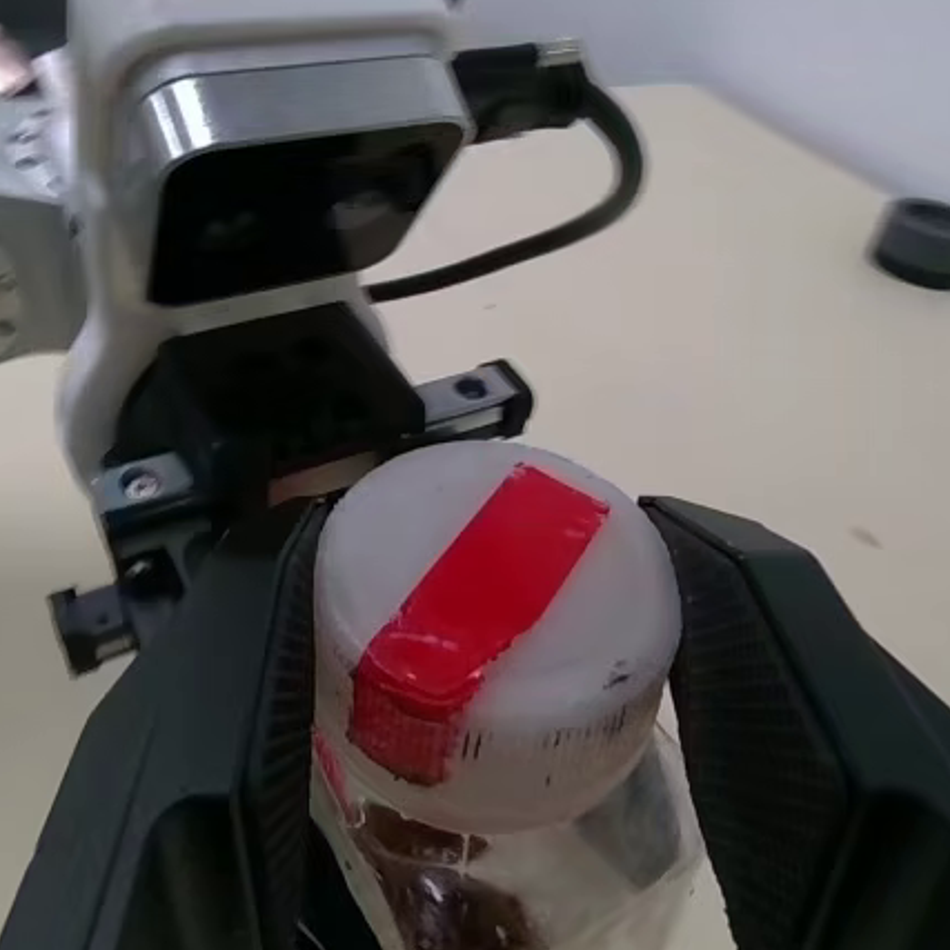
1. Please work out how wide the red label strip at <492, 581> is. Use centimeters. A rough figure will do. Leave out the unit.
1
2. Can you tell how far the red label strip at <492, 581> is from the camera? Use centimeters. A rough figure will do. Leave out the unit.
8
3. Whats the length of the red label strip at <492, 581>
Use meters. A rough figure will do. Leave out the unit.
0.03
